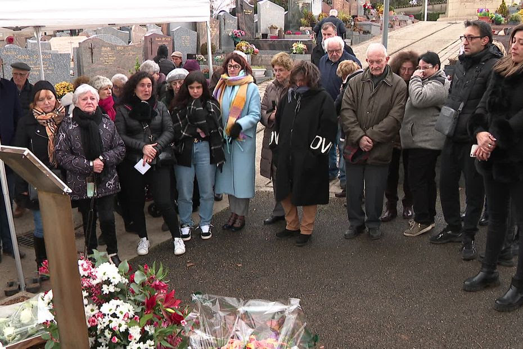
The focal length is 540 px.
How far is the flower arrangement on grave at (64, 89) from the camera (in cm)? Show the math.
Edge pixels: (55, 91), (72, 85)
True size ≈ 28.4 cm
Apparent size = √((72 - 55)² + (91 - 85)²) = 18 px
Depth = focal length · true size / apparent size = 540 · 28.4 / 18 = 852.0 cm
